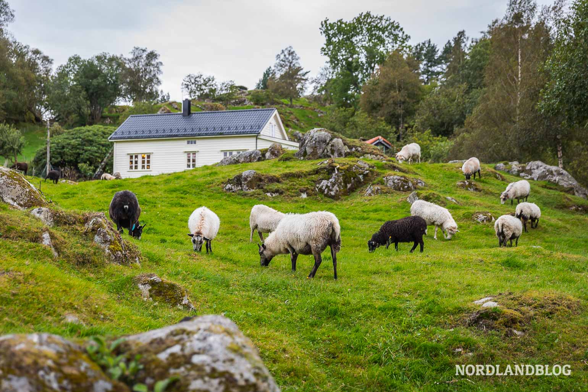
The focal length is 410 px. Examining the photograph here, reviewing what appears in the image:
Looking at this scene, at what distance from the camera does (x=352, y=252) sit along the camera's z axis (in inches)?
652

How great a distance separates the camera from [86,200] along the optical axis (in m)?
23.6

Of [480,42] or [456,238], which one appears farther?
[480,42]

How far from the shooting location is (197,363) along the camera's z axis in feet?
9.26

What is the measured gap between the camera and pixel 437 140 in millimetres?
55688

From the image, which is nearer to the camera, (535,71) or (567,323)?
(567,323)

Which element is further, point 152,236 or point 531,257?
point 152,236

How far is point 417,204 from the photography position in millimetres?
20969

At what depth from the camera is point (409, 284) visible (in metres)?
11.2

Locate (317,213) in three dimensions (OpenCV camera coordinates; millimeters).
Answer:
(714, 523, 12555)

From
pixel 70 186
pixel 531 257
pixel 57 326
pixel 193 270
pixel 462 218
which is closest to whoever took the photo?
pixel 57 326

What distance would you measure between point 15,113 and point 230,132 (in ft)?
178

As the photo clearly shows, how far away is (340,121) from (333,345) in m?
58.8

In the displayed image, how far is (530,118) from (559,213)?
16168mm

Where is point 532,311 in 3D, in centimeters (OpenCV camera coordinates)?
(508, 245, 877)

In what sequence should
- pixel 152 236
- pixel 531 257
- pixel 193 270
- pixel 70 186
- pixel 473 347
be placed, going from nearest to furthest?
pixel 473 347 → pixel 193 270 → pixel 531 257 → pixel 152 236 → pixel 70 186

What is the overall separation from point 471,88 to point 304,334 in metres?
70.4

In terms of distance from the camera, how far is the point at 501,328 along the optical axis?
8242 millimetres

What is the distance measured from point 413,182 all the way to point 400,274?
16.3 meters

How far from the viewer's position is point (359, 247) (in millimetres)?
17938

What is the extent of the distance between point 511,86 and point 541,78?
590 centimetres

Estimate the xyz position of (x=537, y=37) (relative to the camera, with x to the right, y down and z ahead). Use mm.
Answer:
(25471, -16607, 43250)

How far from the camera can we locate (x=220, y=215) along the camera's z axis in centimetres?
2255
